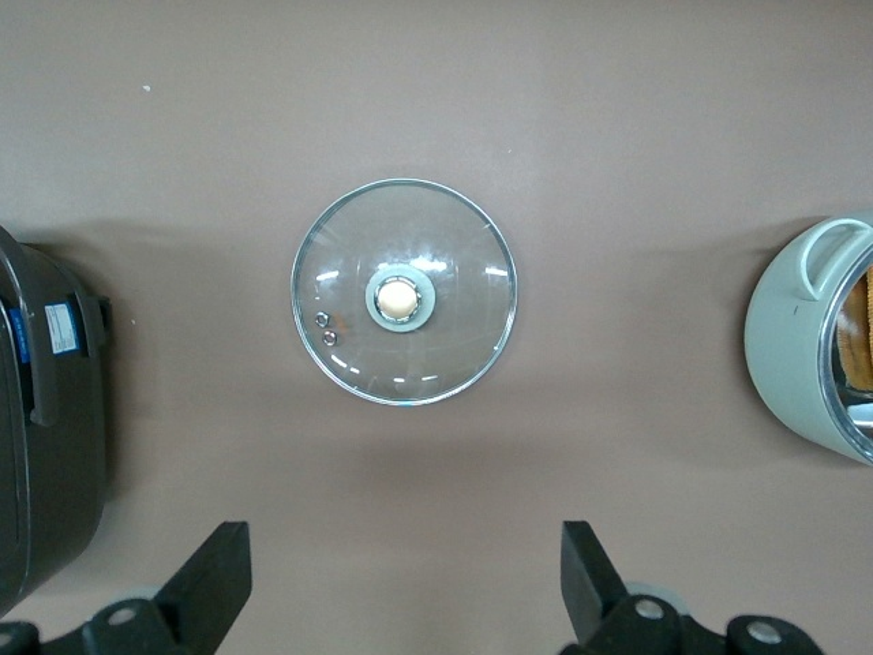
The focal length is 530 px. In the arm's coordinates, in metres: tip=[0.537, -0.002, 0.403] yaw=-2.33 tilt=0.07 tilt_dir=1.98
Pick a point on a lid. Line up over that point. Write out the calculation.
Lid: pixel (404, 292)
Spot straight below the gripper: (442, 332)
Offset right in the image ≈ -0.033 m
Offset up in the image ≈ 0.048 m
Image right, in the arm's axes = (cos(yaw), sin(yaw)) = (cos(-2.33), sin(-2.33)) = (-0.688, -0.725)
Image up, in the arm's axes = (-sin(yaw), cos(yaw)) = (0.725, -0.688)
Move = offset right × image right + offset up × image up = -0.033 × (-0.688, -0.725) + 0.048 × (0.725, -0.688) = (0.058, -0.009) m
Target = tip + move = (0.537, -0.002) + (0.058, -0.009) = (0.595, -0.011) m
Distance to move = √(0.058² + (-0.009)²) = 0.059 m
Lined up before moving (within 0.02 m)? 0.059 ≥ 0.02, so no
